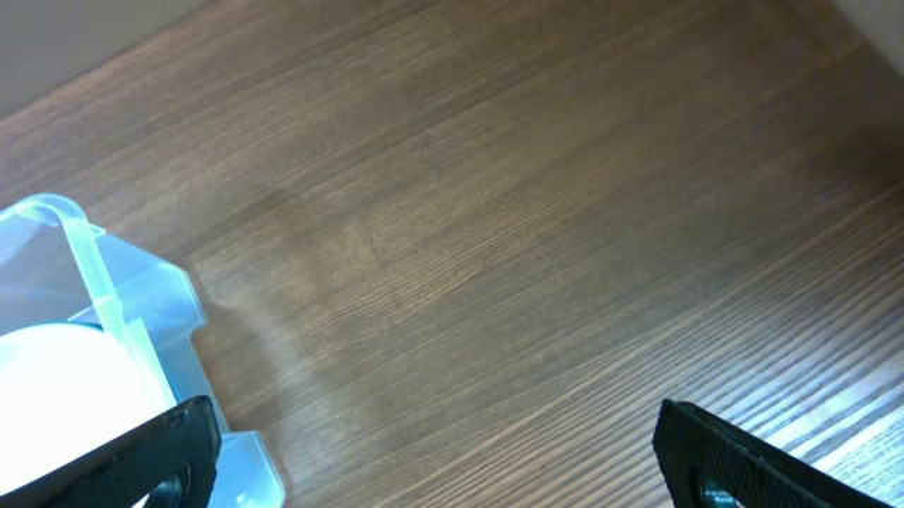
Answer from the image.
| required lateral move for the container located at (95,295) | left |
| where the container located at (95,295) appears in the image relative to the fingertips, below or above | above |
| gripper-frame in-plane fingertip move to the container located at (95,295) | left 21.2 cm, down 6.5 cm |
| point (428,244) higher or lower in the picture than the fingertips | higher |
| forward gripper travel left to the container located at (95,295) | 16.3 cm |
